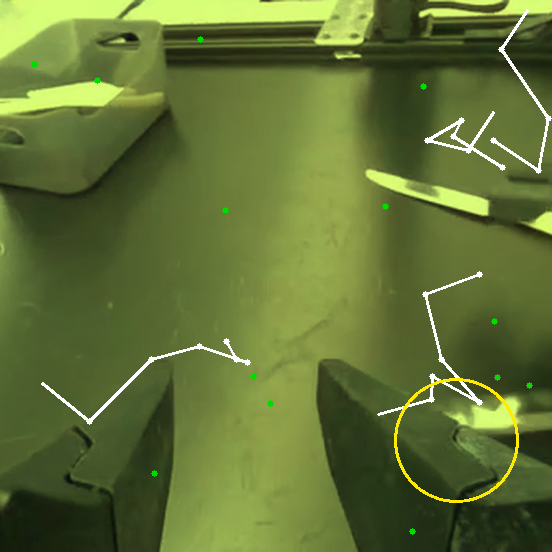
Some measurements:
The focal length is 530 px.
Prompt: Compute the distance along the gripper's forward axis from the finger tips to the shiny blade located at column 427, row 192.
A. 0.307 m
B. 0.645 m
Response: A

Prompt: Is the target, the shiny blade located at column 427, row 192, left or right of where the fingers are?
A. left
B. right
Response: B

